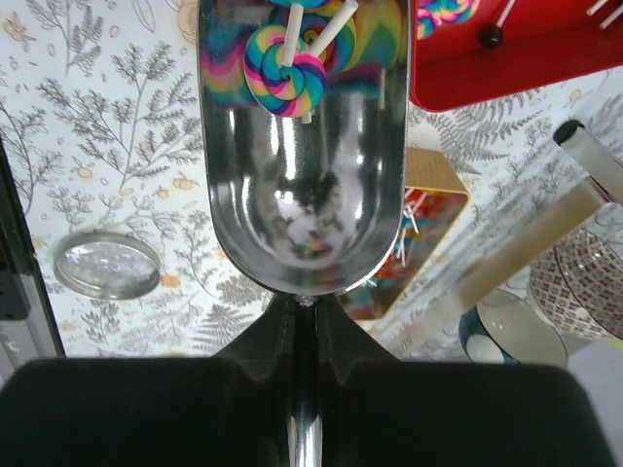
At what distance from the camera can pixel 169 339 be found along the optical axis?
46.6cm

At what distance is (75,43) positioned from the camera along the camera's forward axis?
0.209 metres

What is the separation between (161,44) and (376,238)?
0.184 m

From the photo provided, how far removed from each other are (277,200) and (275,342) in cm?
4.9

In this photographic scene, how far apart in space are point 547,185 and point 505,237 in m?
0.078

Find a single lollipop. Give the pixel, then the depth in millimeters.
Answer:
(285, 73), 103 millimeters

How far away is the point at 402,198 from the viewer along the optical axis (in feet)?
0.381

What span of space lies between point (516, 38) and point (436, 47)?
0.056m

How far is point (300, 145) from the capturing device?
0.115 metres

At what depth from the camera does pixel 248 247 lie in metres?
0.117

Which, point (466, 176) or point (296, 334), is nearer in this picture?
point (296, 334)

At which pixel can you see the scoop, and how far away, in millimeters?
[302, 195], 120 millimeters

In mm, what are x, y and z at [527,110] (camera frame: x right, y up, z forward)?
(172, 102, 302)

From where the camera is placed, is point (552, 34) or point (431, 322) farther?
point (431, 322)

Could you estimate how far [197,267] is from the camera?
14.66 inches

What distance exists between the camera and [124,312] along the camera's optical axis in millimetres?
407

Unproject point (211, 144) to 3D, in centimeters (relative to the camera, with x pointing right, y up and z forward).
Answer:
(-2.8, 2.6, 10.8)

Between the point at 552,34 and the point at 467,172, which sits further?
the point at 467,172

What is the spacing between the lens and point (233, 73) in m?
0.104
